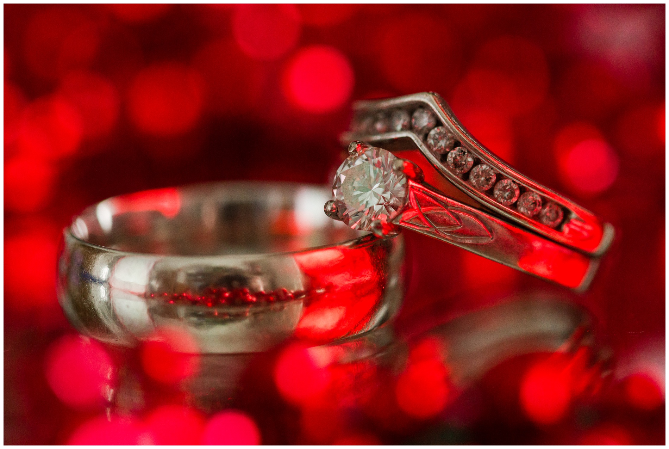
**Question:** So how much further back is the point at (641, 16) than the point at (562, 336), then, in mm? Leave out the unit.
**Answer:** 20

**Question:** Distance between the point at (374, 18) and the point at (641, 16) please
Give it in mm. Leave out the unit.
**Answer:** 24

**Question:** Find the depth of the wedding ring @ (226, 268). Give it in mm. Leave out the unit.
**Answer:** 50

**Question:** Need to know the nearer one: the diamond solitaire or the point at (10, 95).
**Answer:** diamond solitaire

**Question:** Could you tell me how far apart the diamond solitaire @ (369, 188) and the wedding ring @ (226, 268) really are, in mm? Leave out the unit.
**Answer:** 10

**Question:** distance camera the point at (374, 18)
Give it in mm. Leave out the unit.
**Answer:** 79

